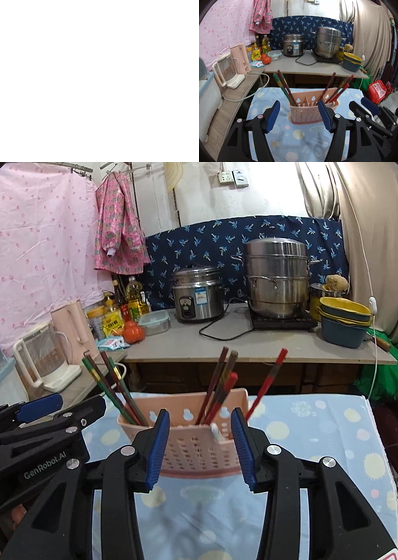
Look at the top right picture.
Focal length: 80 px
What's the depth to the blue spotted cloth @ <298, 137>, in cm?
Estimated at 25.1 cm.
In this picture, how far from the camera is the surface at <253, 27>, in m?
The camera is 0.635 m from the surface at <253, 27>.
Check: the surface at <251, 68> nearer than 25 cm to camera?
No.
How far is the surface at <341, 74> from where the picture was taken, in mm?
Close to 588 mm.
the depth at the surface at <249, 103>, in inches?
I'd estimate 21.3 in.
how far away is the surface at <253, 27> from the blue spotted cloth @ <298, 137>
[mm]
Roughly 1098 mm.
